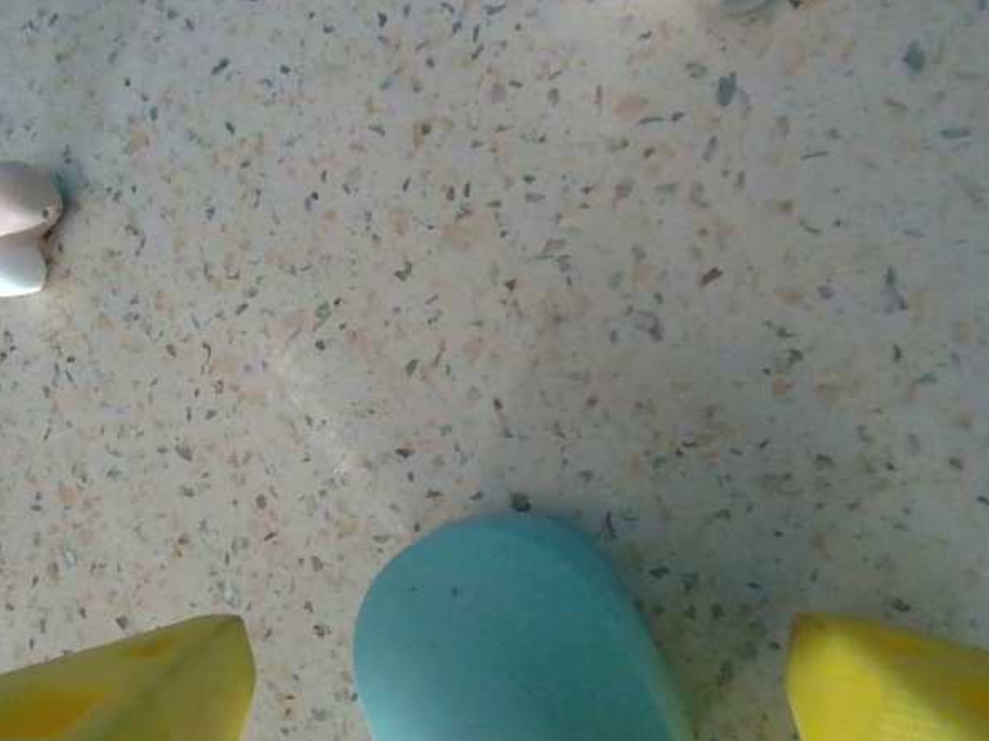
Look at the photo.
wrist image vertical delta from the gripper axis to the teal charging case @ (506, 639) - up 5 millimetres
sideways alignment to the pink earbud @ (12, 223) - left 101 millimetres
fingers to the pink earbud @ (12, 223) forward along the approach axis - 65 millimetres
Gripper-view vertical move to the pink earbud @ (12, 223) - up
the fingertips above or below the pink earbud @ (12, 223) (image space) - below
